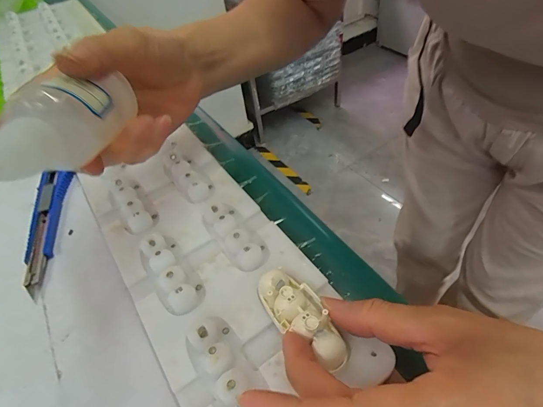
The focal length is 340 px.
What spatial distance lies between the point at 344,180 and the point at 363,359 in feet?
4.52

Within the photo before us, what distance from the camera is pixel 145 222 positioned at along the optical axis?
24.3cm

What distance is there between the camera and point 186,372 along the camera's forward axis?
0.17 metres

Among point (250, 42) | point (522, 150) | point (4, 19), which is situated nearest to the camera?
point (250, 42)

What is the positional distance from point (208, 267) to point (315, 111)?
1725mm

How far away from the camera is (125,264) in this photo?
0.735ft

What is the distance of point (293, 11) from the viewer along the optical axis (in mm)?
342

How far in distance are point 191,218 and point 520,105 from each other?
36.3 cm

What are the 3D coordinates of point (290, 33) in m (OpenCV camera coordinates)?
(0.019, -0.169, 0.339)

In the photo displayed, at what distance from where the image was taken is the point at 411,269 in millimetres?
794

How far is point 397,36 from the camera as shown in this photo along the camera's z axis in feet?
6.78

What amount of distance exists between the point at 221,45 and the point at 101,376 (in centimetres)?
24.5

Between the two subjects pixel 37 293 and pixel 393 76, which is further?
pixel 393 76

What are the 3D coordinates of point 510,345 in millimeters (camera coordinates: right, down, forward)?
(93, 55, 130)

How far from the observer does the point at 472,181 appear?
0.56m

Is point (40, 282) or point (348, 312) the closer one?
point (348, 312)

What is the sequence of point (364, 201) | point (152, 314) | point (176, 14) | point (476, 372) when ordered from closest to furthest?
point (476, 372), point (152, 314), point (176, 14), point (364, 201)

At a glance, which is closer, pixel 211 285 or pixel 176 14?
pixel 211 285

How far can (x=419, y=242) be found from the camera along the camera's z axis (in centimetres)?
65.5

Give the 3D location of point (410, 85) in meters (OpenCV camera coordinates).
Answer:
(0.228, -0.192, 0.549)

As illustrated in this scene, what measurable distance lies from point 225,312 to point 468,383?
12.4cm

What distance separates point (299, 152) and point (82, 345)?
4.696 feet

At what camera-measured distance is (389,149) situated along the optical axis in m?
1.46
